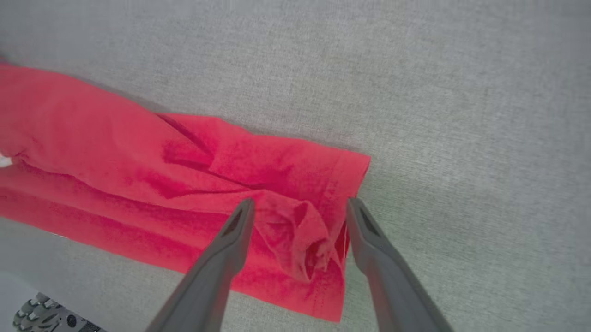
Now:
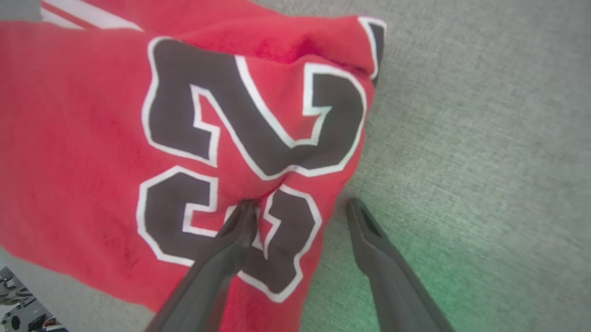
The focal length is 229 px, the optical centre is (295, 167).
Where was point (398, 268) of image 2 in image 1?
on the gripper
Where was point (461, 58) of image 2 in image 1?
[297, 71]
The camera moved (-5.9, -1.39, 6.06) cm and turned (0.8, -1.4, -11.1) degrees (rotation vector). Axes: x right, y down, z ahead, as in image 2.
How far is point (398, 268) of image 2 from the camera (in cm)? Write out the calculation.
Same point in image 1: it moves with the camera, so can't triangulate
Depth by eye: about 6.9 cm
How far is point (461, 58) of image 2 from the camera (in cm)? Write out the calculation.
Same point in image 1: (297, 71)
Lens distortion: small
Corrected for the turn = (297, 71) rotated by (-0.8, 1.4, 11.1) degrees = (321, 77)
Shift in x = 321 - 461 = -140 px
Pixels from centre = 321 - 295 = 26 px
Depth = (focal length * move right - pixels from centre * move ahead) / shift = (229 * (-5.9) - 26 * 6.06) / (-140) = (-1351.1 - 157.56) / (-140) = -1508.66 / (-140) = 10.8 cm
